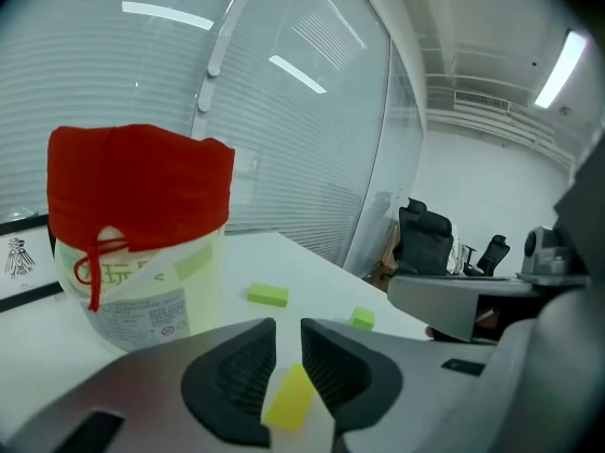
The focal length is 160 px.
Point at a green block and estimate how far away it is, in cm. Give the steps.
Location: (269, 294)
Edges: (249, 291), (287, 298)
Size in pixels = √((287 - 249)² + (298 - 291)²) = 39 px
Actual size ≈ 5.7 cm
Depth = focal length · actual size / size in pixels = 160 · 5.7 / 39 = 23.4 cm
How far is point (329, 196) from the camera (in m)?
0.79
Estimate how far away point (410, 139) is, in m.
1.50
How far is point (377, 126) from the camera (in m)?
0.88
